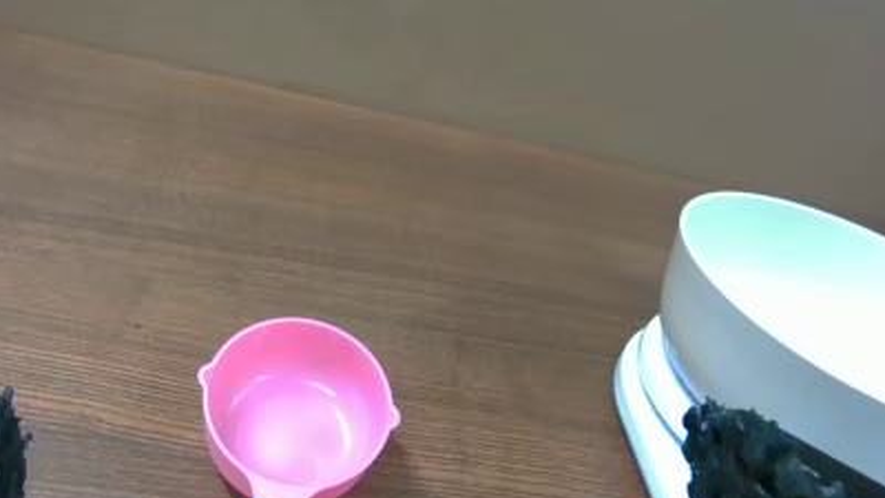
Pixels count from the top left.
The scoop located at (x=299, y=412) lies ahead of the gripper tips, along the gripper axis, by 16.2 cm.
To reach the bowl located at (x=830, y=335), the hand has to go right.
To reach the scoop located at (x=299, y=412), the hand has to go left.
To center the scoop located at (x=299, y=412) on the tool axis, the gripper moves 3.1 cm left and 15.0 cm down.
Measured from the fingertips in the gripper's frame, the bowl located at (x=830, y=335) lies 24.3 cm right, 16.5 cm down and 23.4 cm forward.
